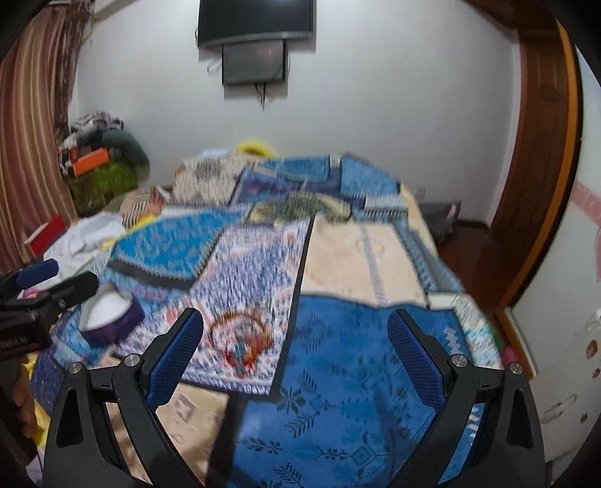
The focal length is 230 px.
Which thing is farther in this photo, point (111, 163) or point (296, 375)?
point (111, 163)

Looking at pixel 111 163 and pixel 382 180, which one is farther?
pixel 111 163

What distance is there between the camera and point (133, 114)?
4.097 feet

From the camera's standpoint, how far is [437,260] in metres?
0.340

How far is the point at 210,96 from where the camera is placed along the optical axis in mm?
1232

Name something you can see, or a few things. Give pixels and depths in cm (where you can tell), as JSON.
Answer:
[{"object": "wall-mounted TV", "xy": [255, 18]}, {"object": "box", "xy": [113, 319], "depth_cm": 20.9}, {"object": "thin reddish bangle", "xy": [240, 332]}]

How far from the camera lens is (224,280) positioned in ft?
0.867

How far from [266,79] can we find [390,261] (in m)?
1.327

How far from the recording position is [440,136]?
1271mm

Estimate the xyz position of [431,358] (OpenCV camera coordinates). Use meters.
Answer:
(0.051, 0.041, 0.068)

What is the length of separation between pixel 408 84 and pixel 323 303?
5.218 feet

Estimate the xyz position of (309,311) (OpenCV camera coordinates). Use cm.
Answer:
(1.7, 6.4, 23.2)

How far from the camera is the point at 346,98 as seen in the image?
1217 mm

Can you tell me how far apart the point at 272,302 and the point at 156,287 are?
0.199 meters

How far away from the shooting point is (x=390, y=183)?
71.6 centimetres

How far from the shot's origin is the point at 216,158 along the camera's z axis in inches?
28.44

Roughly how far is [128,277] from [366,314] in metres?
0.363

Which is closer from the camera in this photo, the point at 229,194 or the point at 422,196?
the point at 229,194
